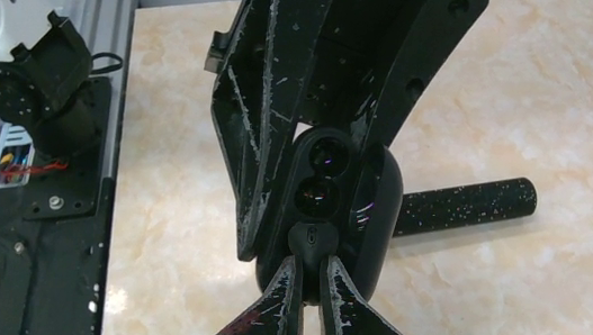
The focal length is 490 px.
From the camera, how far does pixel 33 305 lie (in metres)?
0.440

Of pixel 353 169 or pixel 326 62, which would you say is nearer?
pixel 353 169

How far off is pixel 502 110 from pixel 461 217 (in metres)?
0.185

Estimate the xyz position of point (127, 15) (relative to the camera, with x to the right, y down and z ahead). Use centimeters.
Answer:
(-23.2, -20.9, 70.2)

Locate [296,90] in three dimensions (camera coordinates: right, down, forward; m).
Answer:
(0.000, -0.027, 0.173)

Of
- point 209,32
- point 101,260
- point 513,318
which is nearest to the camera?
point 513,318

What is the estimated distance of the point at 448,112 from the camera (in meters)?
0.569

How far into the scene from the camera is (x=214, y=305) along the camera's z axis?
1.429 ft

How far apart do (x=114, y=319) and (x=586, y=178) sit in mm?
495

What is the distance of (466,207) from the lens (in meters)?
0.451

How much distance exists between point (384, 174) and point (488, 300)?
0.322 meters

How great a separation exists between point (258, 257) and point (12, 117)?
0.387 meters

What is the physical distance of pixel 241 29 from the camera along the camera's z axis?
0.198 metres

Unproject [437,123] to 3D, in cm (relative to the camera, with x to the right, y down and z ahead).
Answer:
(16.4, -5.1, 55.9)

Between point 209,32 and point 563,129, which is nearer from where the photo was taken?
point 563,129

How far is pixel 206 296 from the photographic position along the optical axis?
441 mm

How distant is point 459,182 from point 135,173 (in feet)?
1.132

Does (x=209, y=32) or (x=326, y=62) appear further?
(x=209, y=32)

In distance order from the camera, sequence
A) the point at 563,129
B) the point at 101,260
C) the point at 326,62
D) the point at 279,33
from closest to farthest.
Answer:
1. the point at 279,33
2. the point at 326,62
3. the point at 101,260
4. the point at 563,129

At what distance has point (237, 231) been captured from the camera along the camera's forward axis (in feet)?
0.619

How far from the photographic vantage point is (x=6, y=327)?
0.424 meters

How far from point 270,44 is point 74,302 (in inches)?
14.55

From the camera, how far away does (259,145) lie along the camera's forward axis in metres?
0.187
